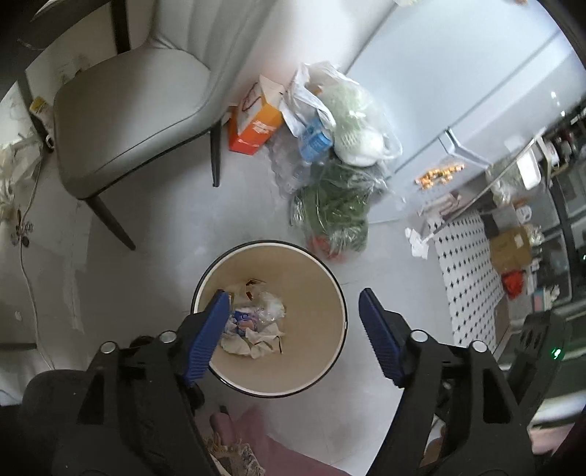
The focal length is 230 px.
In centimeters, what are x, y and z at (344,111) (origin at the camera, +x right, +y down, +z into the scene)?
(14.6, -34.6, 55.3)

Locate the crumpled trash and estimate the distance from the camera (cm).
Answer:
(256, 325), 48.9 cm

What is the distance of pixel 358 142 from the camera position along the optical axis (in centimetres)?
56.7

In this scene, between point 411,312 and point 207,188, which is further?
point 411,312

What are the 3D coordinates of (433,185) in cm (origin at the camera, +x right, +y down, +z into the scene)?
(49.6, -17.5, 66.6)

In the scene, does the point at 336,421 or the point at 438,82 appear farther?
the point at 336,421

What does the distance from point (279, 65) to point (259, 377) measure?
0.96m

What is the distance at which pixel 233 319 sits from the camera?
0.48m

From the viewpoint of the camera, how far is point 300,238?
0.85 metres

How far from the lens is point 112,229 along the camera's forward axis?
1.471 feet

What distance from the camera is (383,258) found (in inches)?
39.52

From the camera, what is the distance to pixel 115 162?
27.8cm

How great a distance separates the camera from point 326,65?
0.59m

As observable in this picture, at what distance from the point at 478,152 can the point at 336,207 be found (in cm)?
51.3

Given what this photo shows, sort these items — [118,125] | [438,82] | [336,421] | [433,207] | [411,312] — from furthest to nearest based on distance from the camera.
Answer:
[433,207] > [411,312] > [336,421] > [438,82] > [118,125]

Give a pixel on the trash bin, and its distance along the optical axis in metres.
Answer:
[331, 289], 0.372 metres

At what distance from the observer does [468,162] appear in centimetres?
54.8

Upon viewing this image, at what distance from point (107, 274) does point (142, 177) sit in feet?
1.23

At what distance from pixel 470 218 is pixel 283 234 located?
5.967 ft
